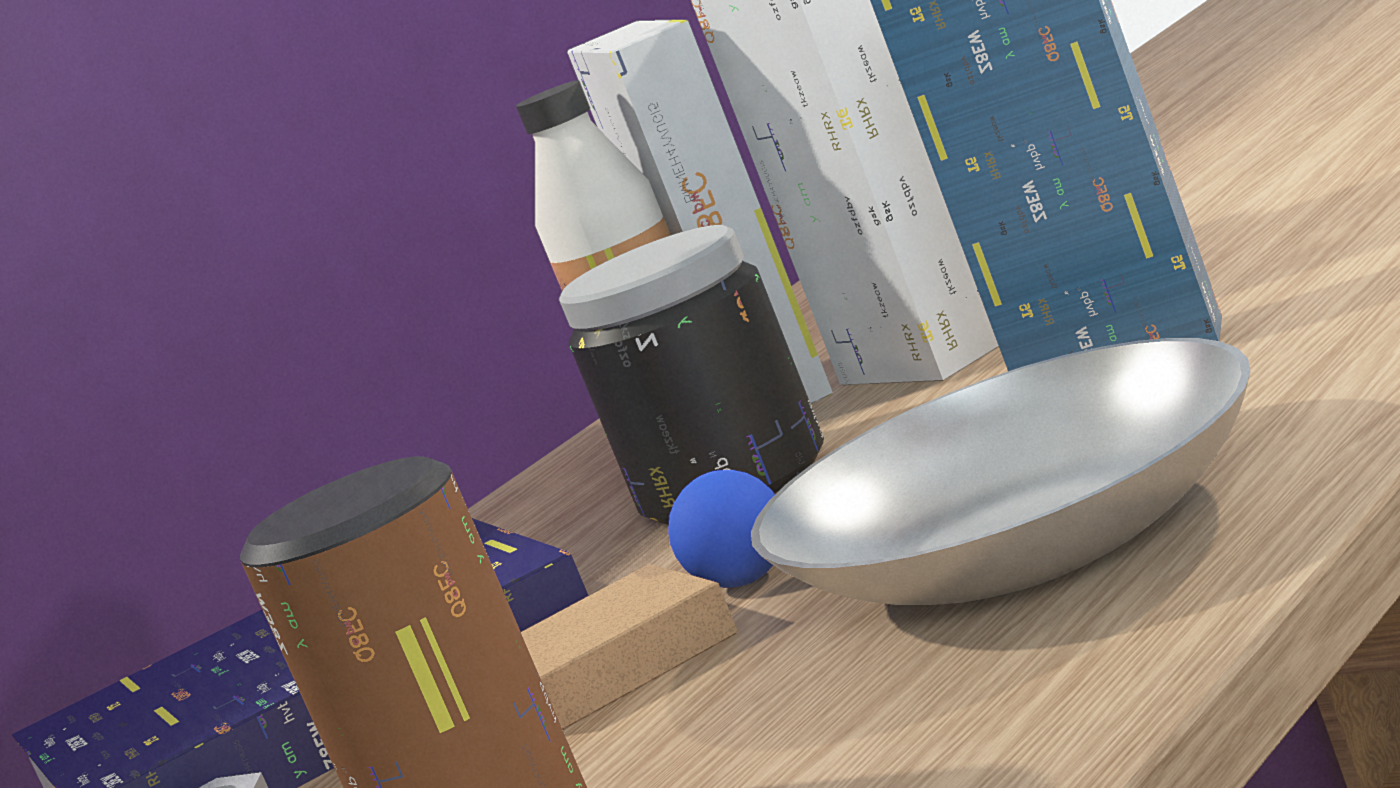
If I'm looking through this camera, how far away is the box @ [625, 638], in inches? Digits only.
34.6
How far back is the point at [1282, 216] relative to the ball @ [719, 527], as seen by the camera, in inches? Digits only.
9.1
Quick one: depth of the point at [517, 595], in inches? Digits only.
37.4
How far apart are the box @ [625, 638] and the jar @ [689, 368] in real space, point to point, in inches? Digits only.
6.7
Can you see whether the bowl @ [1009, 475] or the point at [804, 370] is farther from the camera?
point at [804, 370]
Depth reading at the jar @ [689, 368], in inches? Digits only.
40.2
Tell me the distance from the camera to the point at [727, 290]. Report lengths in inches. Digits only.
40.4
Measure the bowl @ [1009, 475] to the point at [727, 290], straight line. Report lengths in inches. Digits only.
6.4
